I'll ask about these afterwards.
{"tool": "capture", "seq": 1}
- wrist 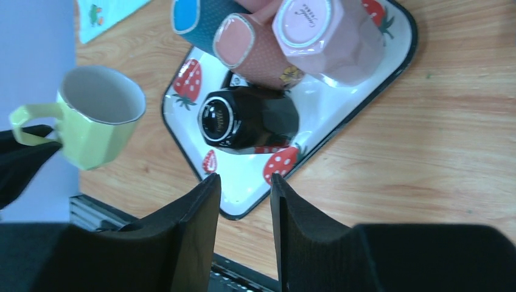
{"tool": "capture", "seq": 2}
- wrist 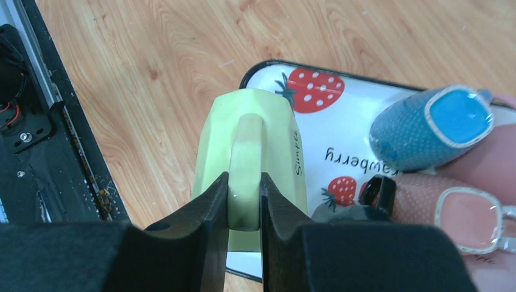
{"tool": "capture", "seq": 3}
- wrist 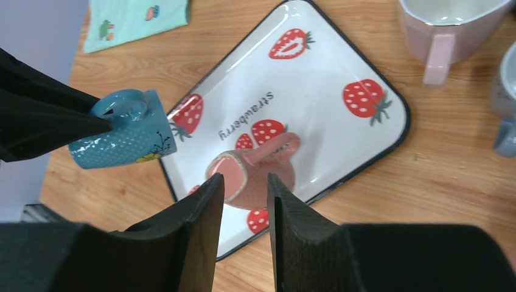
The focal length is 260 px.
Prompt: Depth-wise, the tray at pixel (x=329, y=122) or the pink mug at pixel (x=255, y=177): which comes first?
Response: That's the pink mug.

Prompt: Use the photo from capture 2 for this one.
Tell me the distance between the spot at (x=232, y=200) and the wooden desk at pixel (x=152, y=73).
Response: It's about 12.3 inches.

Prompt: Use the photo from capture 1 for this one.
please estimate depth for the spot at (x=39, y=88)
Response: About 27.5 inches from the camera.

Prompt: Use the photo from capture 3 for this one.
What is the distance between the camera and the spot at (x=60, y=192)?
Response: 25.6 inches.

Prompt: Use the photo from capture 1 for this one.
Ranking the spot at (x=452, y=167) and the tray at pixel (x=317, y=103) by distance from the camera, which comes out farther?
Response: It's the tray at pixel (x=317, y=103).

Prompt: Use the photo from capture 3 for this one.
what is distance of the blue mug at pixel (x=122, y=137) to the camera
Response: Estimated at 10.6 inches.

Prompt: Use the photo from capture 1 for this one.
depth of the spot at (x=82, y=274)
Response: Its depth is about 1.4 inches.

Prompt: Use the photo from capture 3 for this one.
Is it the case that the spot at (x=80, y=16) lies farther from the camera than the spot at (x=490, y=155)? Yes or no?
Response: yes

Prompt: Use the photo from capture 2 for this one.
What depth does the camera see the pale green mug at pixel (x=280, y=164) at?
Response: The camera is 6.5 inches from the pale green mug at pixel (x=280, y=164).

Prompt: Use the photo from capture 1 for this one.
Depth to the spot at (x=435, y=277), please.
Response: The depth is 1.2 inches.

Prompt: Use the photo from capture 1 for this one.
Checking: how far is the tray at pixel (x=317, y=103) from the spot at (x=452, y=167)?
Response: 6.1 inches

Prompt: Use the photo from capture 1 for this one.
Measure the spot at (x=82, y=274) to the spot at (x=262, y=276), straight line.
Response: 15.9 inches or so.

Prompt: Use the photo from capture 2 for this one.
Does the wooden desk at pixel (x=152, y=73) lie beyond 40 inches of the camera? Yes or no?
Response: no

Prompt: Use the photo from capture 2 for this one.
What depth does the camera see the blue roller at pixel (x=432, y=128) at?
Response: Roughly 8.5 inches from the viewpoint.

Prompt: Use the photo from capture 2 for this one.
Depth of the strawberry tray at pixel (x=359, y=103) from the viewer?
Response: That's 13.0 inches.

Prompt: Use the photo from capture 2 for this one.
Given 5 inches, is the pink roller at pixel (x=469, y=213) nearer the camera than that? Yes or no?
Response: no

